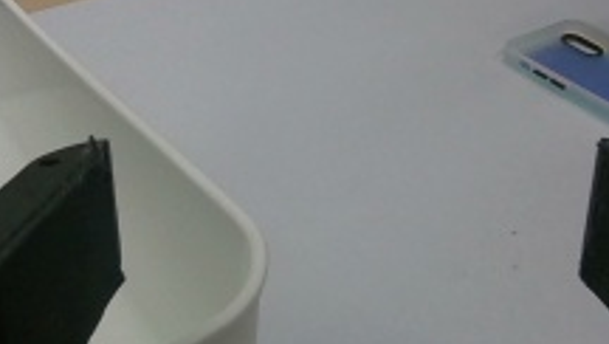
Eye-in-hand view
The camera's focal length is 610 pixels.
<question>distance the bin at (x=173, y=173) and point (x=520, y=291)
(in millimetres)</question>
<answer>It comes to 158 millimetres.</answer>
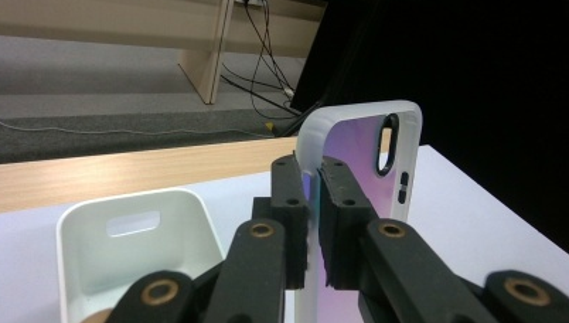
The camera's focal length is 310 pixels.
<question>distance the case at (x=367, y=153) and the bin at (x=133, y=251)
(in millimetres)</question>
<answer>It comes to 208 millimetres.</answer>
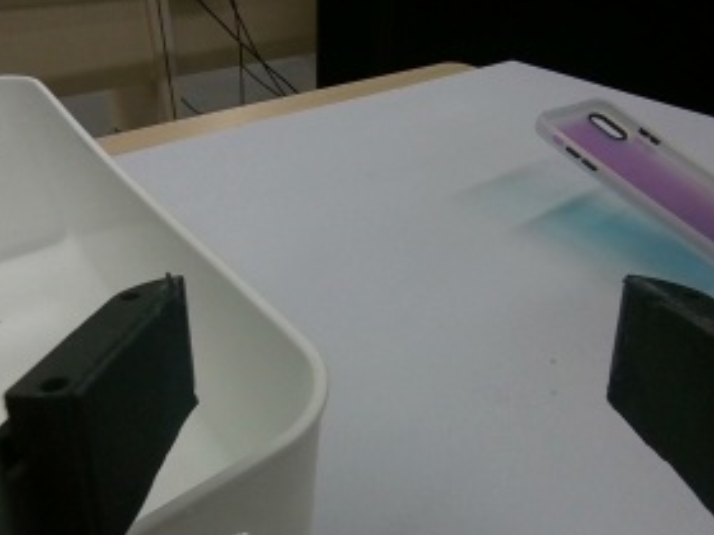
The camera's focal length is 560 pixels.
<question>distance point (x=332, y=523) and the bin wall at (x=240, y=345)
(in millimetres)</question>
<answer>It comes to 80 millimetres.</answer>
